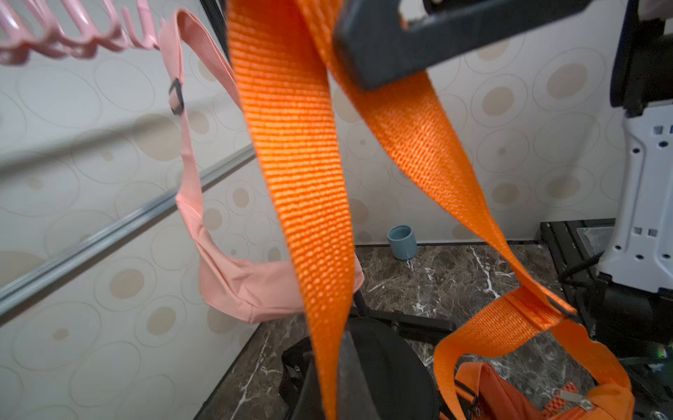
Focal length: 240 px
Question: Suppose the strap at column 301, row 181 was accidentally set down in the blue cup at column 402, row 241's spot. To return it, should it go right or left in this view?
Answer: left

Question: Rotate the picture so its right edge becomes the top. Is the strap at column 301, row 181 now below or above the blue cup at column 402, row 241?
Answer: below

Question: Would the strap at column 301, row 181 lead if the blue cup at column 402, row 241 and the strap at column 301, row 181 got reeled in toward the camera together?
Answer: yes

